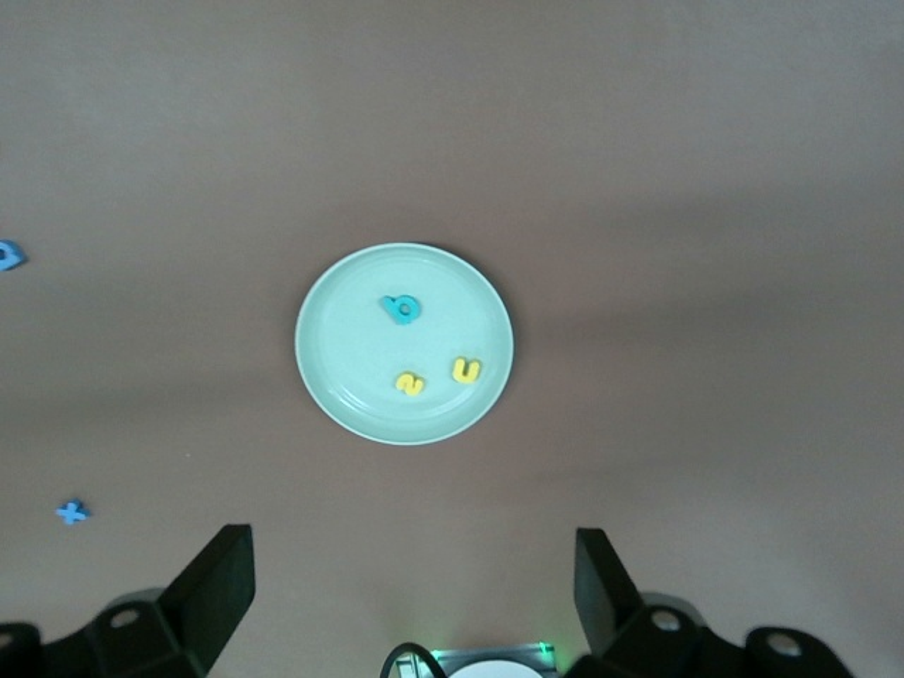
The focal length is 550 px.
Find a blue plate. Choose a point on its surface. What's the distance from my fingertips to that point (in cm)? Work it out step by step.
Where the fingertips would meet: pixel (419, 540), depth ≈ 16.4 cm
Blue plate: pixel (406, 342), depth ≈ 52.0 cm
Forward = object depth - fingertip depth = 52.0 - 16.4 = 35.6 cm
Right of the fingertips ≈ -3.6 cm
Down from the fingertips ≈ -5.9 cm
Distance = √(forward² + right² + down²) = √(35.6² + (-3.6)² + (-5.9)²) = 36.3 cm
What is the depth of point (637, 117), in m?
0.453
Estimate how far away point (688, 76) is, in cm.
44.1
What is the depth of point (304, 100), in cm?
44.5
